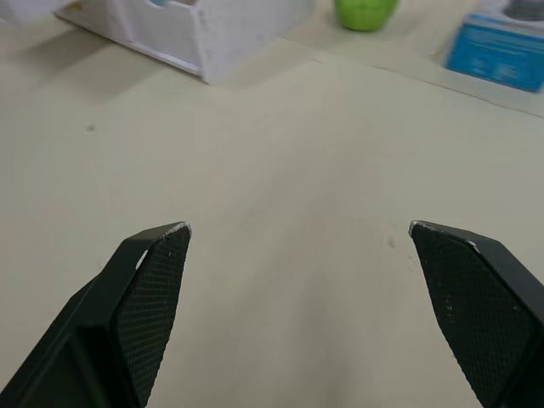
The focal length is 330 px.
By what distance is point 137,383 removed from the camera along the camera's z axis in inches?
2.53

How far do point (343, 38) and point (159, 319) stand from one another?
1.213 ft

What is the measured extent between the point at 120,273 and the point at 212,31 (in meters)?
0.28

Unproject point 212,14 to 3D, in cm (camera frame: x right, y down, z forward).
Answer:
(-5.3, -15.9, 28.6)

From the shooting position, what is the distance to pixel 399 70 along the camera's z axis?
324mm

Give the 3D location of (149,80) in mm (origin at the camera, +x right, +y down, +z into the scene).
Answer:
(-126, -120, 334)

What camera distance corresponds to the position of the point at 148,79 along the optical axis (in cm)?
33.4

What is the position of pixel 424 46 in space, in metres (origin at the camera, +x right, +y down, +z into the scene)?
(0.157, -0.161, 0.350)

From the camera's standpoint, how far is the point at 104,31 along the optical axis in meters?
0.37

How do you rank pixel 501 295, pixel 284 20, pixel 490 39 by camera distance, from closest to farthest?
pixel 501 295
pixel 490 39
pixel 284 20

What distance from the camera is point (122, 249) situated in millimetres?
73

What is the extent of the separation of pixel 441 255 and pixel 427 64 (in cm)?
30.4

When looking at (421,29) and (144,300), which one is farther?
(421,29)

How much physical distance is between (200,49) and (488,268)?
29.1cm

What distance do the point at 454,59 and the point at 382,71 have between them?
0.07 m

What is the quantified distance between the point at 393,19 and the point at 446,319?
40.0 cm

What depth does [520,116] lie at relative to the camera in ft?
0.91

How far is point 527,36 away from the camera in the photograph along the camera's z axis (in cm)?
27.3

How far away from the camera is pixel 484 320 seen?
0.227 ft

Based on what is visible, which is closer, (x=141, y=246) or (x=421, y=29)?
(x=141, y=246)

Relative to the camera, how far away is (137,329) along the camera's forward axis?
0.07 metres

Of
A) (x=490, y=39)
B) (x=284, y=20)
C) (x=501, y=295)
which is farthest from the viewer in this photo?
(x=284, y=20)
